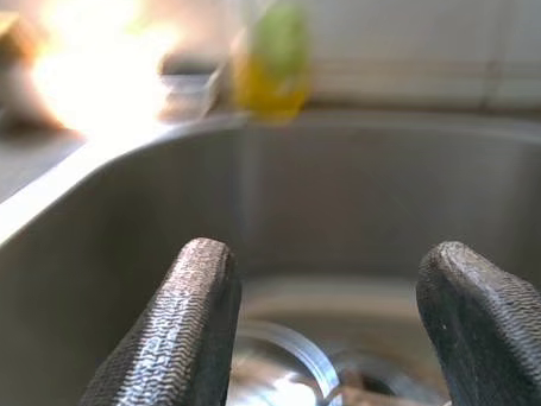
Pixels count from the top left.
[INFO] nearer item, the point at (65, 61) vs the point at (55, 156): point at (55, 156)
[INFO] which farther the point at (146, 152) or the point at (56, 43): point at (56, 43)
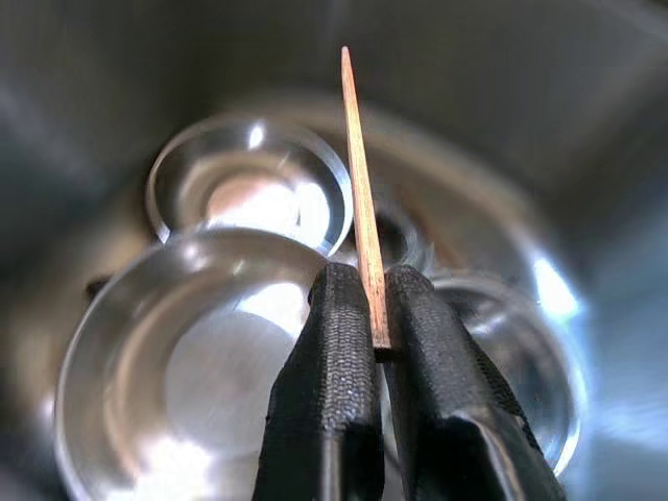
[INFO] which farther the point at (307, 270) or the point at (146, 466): point at (307, 270)
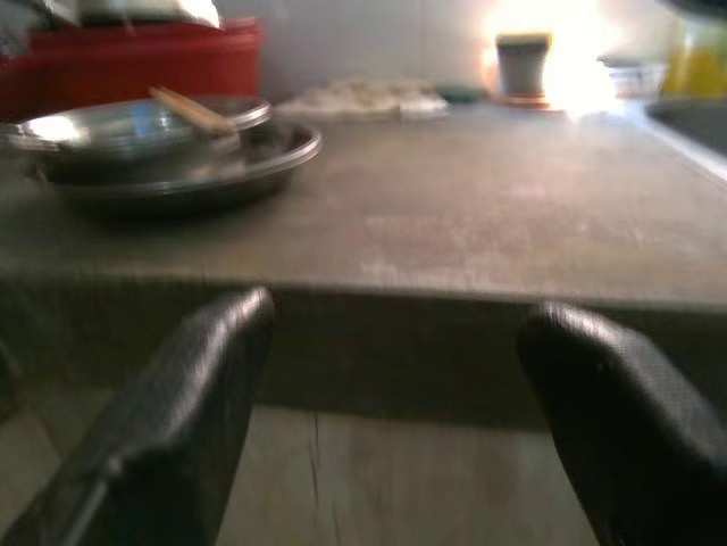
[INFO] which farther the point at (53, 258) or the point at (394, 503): point at (394, 503)
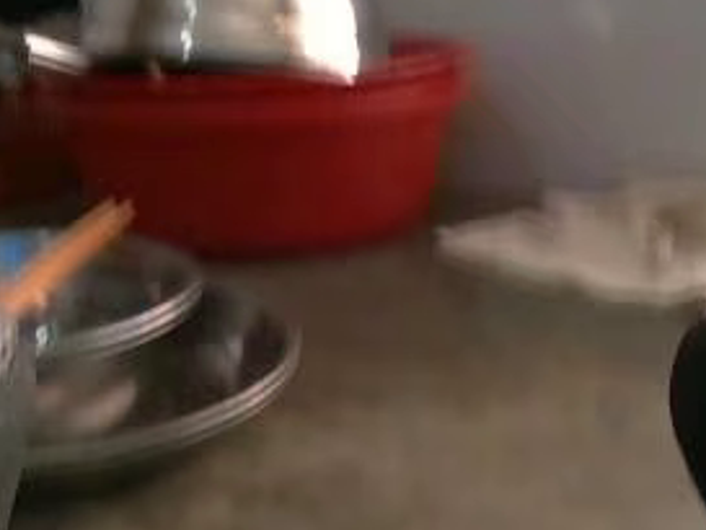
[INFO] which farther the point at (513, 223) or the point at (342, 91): point at (513, 223)
